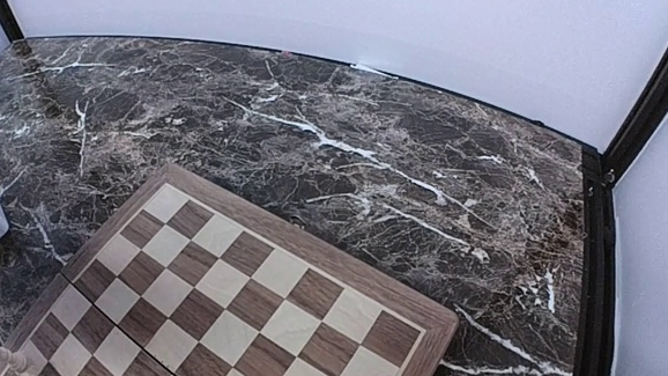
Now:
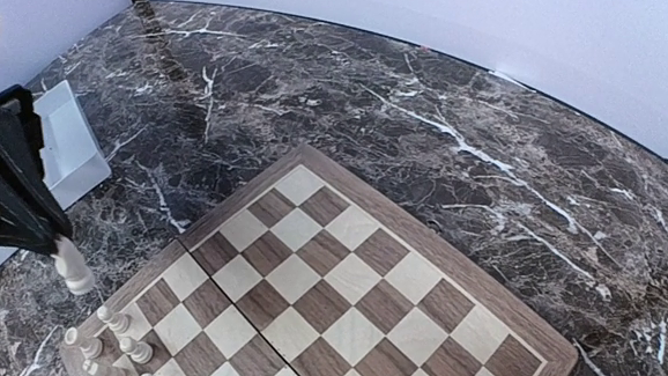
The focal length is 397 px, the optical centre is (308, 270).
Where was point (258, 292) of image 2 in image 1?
[137, 310]
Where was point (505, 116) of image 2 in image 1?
[366, 105]
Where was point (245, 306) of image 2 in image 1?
[127, 325]
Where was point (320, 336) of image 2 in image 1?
[198, 342]
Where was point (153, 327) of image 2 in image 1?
[48, 361]
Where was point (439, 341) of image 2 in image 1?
[313, 329]
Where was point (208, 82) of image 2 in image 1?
[81, 116]
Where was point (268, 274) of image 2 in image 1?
[144, 292]
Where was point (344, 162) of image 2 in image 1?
[210, 174]
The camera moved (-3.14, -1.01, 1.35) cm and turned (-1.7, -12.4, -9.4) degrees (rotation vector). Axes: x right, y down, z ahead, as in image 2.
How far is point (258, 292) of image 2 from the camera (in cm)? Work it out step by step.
In image 1: (137, 310)
Lens distortion: too large to triangulate
Depth ≈ 28.3 cm
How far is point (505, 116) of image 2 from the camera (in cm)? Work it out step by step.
In image 1: (366, 105)
Lens distortion: too large to triangulate
Depth ≈ 36.9 cm
